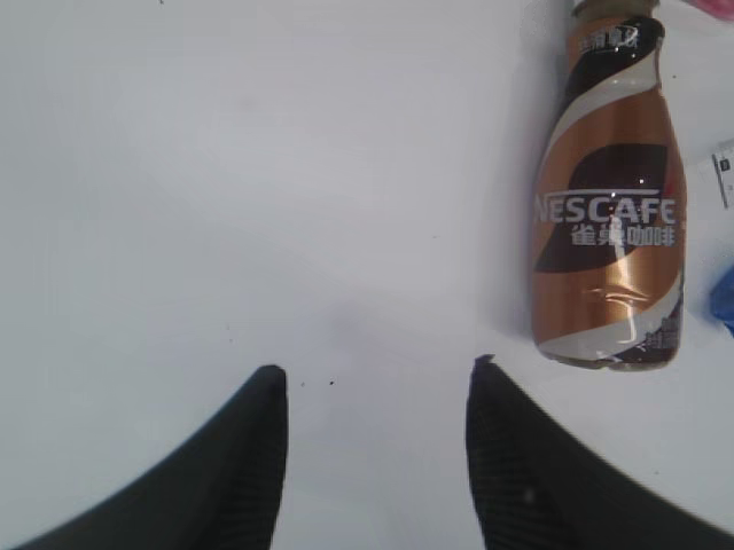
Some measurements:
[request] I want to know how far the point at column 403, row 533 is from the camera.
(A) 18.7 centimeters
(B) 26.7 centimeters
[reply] (B) 26.7 centimeters
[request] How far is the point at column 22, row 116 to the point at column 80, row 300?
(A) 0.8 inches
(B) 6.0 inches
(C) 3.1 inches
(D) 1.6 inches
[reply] (C) 3.1 inches
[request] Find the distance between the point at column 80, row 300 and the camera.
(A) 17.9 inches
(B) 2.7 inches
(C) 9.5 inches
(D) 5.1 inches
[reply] (C) 9.5 inches
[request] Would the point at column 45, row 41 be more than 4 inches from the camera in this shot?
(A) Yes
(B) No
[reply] (A) Yes
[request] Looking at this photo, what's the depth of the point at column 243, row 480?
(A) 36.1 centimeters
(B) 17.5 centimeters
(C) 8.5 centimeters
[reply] (C) 8.5 centimeters
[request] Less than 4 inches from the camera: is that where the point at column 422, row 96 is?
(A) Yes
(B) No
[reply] (B) No
